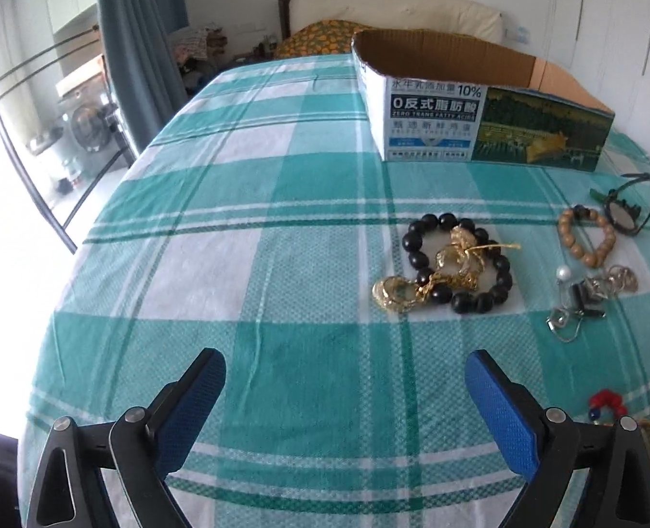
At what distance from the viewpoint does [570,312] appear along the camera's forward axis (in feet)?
0.454

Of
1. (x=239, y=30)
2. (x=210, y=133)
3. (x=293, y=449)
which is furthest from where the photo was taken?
(x=239, y=30)

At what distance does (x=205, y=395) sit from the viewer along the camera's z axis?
0.093 meters

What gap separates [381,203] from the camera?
0.700ft

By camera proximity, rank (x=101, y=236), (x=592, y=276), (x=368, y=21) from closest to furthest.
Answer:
(x=592, y=276), (x=101, y=236), (x=368, y=21)

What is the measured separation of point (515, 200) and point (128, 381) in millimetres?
310

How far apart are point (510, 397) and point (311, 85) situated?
0.468 metres

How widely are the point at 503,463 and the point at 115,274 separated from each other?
0.911 feet

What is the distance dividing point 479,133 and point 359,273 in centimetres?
17.1

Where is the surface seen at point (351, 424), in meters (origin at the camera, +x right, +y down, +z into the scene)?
(0.011, 0.073, 0.121)

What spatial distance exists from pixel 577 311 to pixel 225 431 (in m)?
0.213

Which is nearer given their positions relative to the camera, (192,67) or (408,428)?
(408,428)

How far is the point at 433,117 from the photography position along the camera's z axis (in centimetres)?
21.1

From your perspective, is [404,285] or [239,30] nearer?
[404,285]

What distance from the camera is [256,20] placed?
5.611 ft

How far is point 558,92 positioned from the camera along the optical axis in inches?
10.49

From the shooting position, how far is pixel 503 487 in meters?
0.089

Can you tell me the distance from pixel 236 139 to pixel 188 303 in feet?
0.681

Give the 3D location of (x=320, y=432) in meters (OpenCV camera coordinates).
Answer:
(-0.003, 0.076, 0.120)

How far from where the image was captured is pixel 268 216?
214 millimetres

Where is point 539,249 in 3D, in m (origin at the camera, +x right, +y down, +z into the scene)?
(0.154, -0.011, 0.174)

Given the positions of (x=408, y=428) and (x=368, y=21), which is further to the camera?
(x=368, y=21)

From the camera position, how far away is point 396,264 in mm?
177
